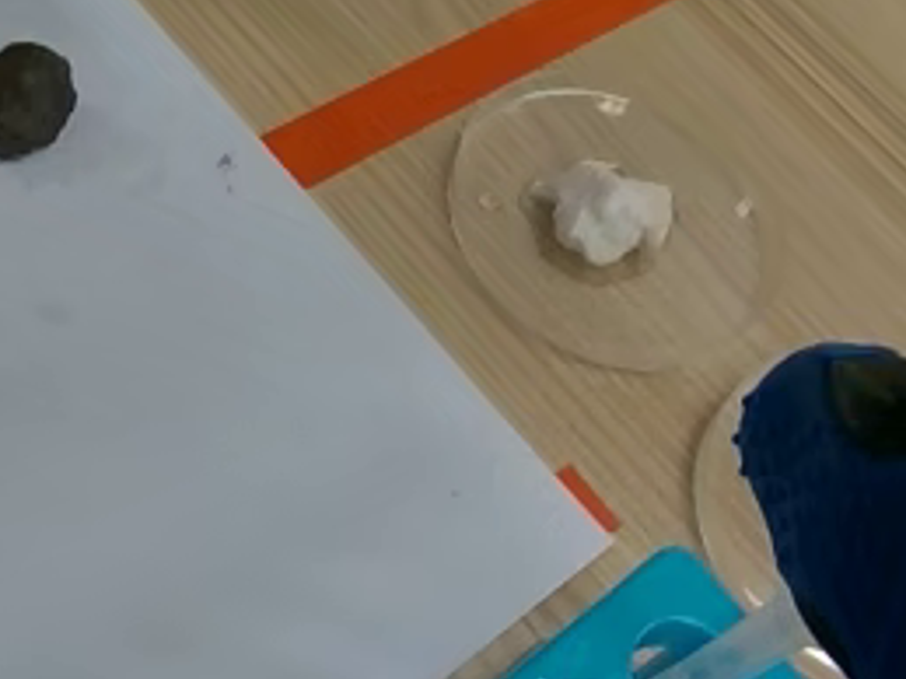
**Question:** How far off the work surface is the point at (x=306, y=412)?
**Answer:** 0.0 cm.

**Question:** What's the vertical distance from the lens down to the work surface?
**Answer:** 28.0 cm.

